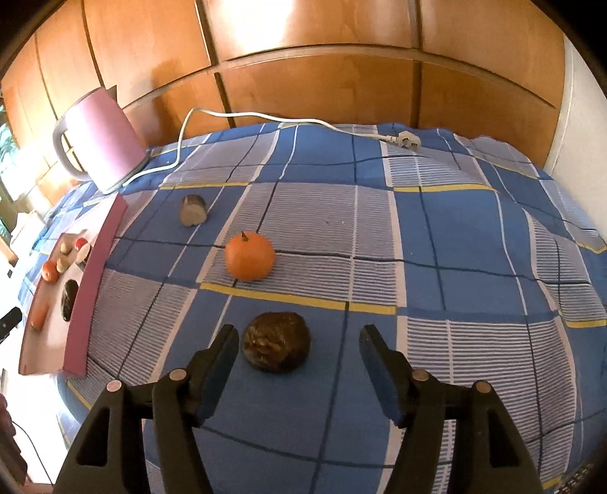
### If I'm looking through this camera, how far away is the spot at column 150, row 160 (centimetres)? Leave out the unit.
42.2

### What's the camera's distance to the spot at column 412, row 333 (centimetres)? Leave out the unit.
14.6

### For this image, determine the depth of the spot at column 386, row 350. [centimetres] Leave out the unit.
8.7

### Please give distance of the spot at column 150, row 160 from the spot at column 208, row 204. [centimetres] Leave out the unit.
32.4

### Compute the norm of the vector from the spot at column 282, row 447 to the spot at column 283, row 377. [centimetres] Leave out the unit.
4.7

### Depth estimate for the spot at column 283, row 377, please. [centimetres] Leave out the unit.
13.9

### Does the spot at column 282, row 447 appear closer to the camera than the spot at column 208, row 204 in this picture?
yes

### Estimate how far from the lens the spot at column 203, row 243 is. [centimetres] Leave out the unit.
22.8

